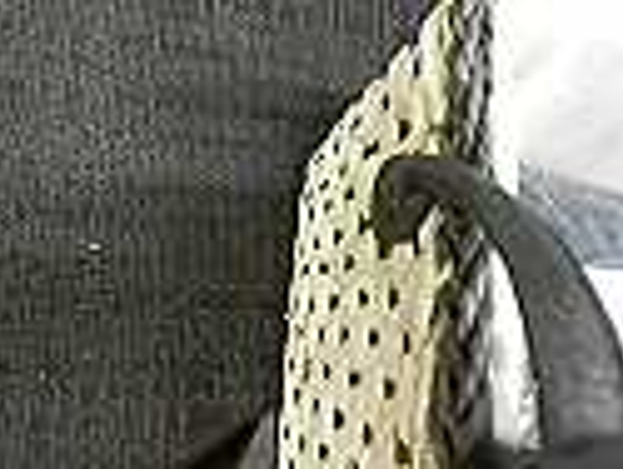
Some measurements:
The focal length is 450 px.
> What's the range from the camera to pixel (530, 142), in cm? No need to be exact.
22 centimetres
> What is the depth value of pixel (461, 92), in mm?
129 millimetres
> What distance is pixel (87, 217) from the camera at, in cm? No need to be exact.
25 centimetres
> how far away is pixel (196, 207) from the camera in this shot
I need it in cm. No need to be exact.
27 centimetres
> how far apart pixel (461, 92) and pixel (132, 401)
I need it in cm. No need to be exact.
22 centimetres
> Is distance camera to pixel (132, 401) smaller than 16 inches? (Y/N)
Y
